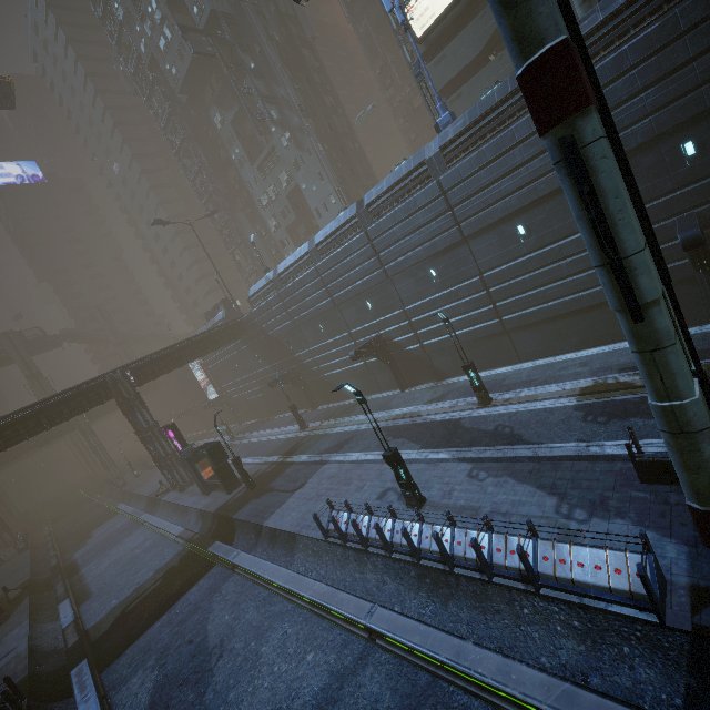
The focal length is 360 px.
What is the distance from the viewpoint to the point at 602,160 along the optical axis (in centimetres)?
590

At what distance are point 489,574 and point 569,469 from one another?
467 cm

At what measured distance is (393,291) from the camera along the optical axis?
2530 cm

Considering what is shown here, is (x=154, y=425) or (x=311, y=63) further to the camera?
(x=311, y=63)

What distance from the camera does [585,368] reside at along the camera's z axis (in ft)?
56.7

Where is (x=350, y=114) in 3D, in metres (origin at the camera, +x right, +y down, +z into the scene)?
(-1.04, -50.07, 74.00)

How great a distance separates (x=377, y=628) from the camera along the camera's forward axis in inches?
396

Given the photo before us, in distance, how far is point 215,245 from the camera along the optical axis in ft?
233

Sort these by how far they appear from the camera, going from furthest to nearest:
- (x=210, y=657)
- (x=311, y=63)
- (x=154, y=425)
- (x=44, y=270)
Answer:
(x=44, y=270), (x=311, y=63), (x=154, y=425), (x=210, y=657)

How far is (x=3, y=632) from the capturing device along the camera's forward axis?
21750 millimetres

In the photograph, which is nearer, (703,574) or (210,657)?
(703,574)

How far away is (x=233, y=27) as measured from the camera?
132 ft

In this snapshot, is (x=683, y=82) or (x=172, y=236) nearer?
(x=683, y=82)

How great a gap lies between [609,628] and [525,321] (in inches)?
619

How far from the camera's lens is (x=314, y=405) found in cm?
3653

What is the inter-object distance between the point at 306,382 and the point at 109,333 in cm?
5492

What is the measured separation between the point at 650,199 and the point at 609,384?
27.1ft

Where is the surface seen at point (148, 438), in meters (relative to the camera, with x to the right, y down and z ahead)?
(-17.91, 7.25, 30.73)

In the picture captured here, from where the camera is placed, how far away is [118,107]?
6488cm

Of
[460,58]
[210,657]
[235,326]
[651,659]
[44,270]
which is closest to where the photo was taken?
[651,659]

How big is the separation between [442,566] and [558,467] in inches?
203

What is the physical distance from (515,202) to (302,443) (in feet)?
71.2

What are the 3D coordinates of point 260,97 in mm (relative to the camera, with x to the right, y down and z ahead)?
(-10504, -28563, 39312)
